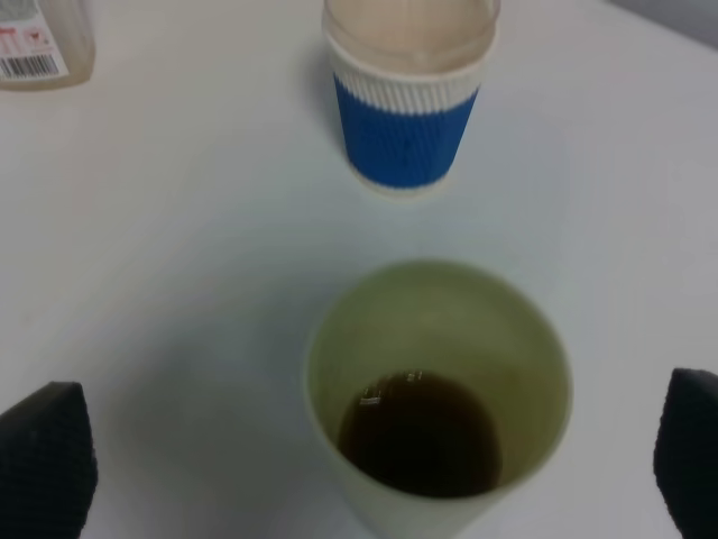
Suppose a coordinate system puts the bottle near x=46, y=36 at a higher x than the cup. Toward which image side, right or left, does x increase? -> Left.
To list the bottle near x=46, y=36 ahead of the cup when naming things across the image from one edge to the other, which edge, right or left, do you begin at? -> Left.
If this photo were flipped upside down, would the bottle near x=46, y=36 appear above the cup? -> No.
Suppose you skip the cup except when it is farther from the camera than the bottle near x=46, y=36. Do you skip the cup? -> Yes.
